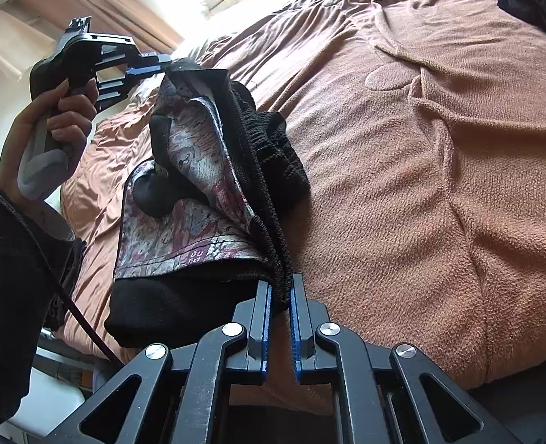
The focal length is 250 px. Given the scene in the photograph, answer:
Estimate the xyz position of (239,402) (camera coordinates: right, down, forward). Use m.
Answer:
(-0.029, 0.153, 0.171)

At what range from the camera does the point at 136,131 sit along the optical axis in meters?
0.911

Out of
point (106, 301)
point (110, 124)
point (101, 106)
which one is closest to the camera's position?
point (101, 106)

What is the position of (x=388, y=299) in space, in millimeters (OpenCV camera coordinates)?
(66, 45, 129)

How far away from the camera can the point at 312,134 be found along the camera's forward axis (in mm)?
247

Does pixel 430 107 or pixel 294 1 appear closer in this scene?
pixel 430 107

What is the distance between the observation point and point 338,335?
0.076m

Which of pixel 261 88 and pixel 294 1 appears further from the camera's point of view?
pixel 294 1

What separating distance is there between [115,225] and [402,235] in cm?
65.5

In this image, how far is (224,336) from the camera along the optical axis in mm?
78

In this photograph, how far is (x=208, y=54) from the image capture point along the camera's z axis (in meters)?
0.848

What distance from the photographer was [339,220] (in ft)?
0.580

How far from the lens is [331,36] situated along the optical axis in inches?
14.34

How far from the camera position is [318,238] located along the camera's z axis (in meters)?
0.180

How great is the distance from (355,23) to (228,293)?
496 mm

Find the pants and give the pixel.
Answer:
[200, 203]

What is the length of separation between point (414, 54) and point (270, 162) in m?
0.204

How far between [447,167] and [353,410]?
156 mm
